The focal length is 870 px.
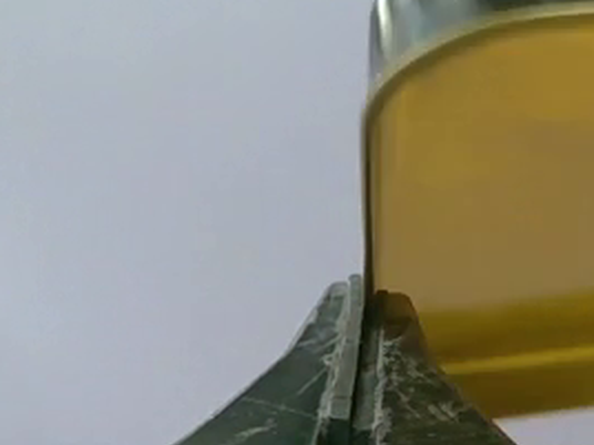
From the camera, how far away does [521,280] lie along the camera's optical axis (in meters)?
0.162

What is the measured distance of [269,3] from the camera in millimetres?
681

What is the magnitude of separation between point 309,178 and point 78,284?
0.179 m

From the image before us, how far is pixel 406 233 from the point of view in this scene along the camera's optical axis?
0.142m

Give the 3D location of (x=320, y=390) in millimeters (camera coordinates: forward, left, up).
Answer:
(96, -3, -18)

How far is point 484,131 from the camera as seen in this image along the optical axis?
0.123 metres

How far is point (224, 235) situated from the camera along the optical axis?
636mm

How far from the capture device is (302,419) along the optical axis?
0.284 ft

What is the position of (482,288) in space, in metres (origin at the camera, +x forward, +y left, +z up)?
(0.161, -0.035, -0.013)

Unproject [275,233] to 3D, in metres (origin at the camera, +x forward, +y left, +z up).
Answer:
(0.635, 0.013, -0.008)

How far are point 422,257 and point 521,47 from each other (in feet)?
0.160

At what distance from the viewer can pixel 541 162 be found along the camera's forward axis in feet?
0.430

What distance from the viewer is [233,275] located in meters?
0.629

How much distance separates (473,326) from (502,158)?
53 mm

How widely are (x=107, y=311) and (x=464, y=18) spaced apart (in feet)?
1.795

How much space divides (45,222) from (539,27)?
1.892ft

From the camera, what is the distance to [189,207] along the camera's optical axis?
64.3 cm
